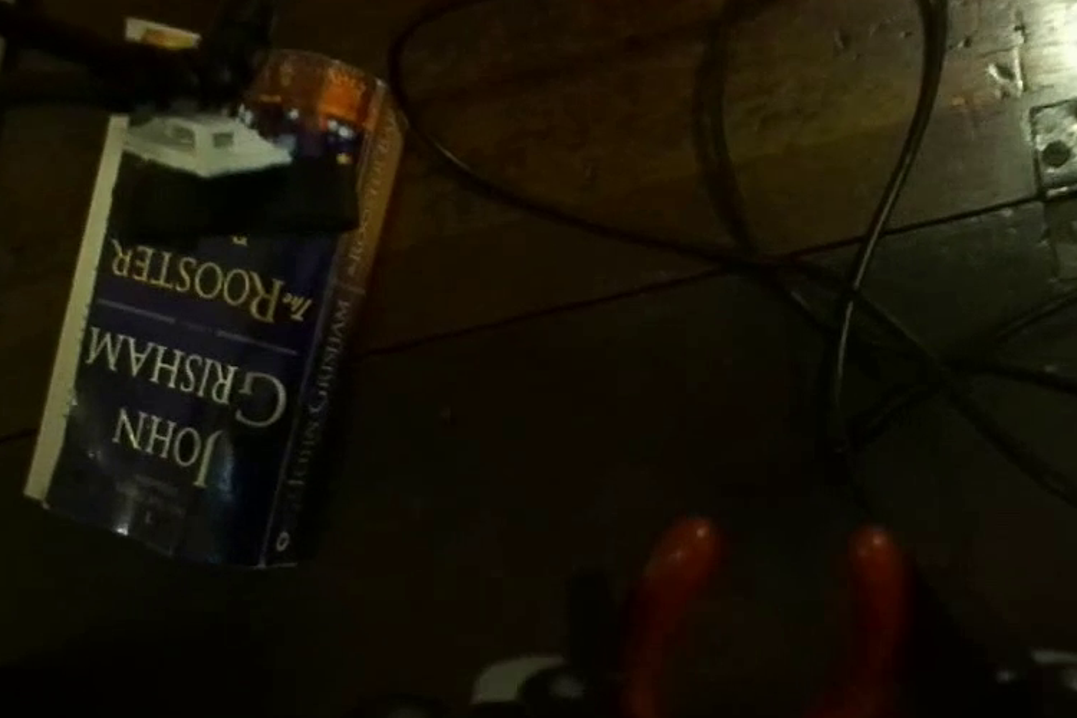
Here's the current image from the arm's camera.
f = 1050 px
| est. length of the book (centimetres) | 19 |
| the book breadth (centimetres) | 11 |
